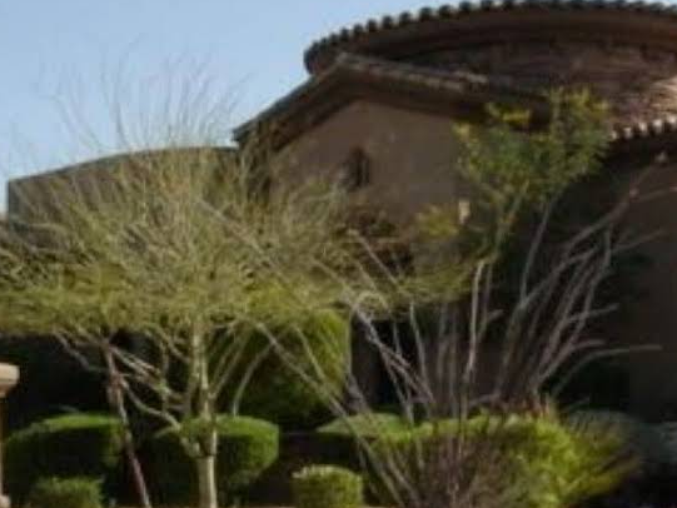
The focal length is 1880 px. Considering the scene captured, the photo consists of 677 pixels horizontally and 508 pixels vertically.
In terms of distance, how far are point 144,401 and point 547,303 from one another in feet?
17.3

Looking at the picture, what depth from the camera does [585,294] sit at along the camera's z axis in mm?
23951

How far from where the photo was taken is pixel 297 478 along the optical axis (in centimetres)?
1712

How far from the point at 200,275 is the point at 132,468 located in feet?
11.3

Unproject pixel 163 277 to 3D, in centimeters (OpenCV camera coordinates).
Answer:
(-177, 24, 1947)

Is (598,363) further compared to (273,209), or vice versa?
(598,363)

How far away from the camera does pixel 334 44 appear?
96.4 ft

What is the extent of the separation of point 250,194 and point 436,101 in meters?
4.13

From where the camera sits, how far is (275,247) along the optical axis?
20.4m

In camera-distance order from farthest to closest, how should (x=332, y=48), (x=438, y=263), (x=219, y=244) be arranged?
(x=332, y=48), (x=438, y=263), (x=219, y=244)

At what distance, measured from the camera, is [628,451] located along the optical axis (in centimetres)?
1980

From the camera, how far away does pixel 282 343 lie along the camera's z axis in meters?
22.7

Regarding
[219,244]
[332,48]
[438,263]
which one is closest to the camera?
[219,244]

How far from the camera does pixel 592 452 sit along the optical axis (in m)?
17.6

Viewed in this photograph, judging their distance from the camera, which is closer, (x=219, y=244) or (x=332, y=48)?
(x=219, y=244)

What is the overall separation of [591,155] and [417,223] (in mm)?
2374

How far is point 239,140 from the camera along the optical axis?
82.0 feet

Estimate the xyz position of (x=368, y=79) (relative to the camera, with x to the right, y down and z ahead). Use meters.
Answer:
(0.42, -2.43, 26.33)

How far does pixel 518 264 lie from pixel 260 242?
4778 millimetres

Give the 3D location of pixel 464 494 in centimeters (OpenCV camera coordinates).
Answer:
(92, 176, 1374)

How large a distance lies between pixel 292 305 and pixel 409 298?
126cm

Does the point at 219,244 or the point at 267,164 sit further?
the point at 267,164

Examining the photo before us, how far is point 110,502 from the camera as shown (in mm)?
21679
